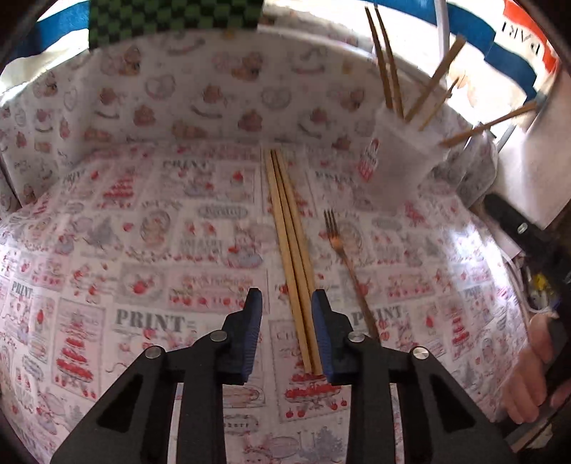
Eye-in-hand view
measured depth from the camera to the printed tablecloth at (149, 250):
0.15 meters
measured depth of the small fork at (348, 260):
0.19 meters
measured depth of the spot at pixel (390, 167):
0.20 meters
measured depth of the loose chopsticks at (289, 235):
0.18 meters
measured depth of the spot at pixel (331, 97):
0.22 meters
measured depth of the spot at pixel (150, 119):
0.19 meters
